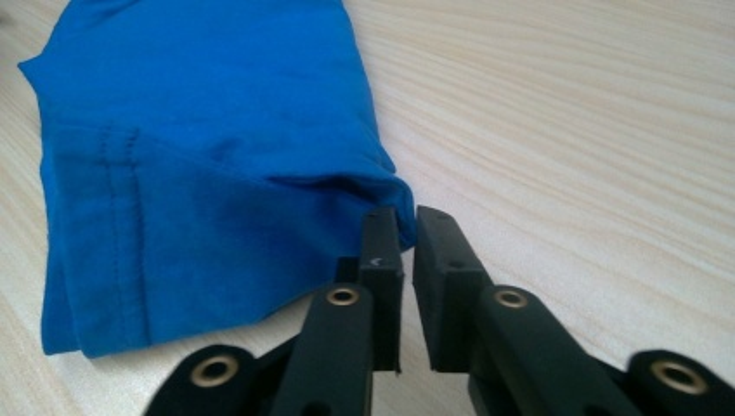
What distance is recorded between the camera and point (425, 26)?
215 mm

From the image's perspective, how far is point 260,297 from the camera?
4.40 inches

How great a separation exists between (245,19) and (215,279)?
15.9cm

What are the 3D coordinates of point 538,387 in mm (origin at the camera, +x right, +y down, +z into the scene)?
(22, 23, 48)

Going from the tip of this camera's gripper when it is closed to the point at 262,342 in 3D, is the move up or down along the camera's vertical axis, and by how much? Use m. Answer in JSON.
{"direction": "down", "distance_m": 0.033}

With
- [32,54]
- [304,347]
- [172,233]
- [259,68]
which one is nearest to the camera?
[304,347]

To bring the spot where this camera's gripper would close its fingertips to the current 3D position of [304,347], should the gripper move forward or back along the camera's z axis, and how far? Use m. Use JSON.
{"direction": "back", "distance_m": 0.056}

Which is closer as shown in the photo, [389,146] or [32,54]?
[389,146]

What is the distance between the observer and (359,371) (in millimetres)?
52

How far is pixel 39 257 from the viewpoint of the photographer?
0.502ft

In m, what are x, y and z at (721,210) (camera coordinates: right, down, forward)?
(0.131, 0.001, 0.138)

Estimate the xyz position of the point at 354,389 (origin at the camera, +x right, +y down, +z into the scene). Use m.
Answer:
(-0.002, 0.023, 0.049)

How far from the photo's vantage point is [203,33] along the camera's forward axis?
0.202 metres

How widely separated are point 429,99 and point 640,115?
9.4 cm

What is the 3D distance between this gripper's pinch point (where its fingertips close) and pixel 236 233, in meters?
0.050

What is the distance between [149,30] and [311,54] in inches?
3.63

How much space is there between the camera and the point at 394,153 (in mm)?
167

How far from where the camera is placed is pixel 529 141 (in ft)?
0.538

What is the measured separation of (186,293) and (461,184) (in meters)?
0.108

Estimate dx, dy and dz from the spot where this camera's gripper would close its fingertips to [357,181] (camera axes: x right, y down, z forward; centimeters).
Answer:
(-1.2, -1.6, 2.3)

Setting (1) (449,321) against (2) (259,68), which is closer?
(1) (449,321)

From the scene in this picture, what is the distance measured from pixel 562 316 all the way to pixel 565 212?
4.1cm

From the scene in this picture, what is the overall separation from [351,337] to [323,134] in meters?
0.120

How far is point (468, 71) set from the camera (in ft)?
0.628

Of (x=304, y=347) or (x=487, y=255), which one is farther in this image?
(x=487, y=255)

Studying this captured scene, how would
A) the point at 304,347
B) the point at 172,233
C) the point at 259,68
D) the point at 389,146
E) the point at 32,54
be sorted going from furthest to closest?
the point at 32,54
the point at 259,68
the point at 389,146
the point at 172,233
the point at 304,347

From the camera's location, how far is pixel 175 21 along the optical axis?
208mm
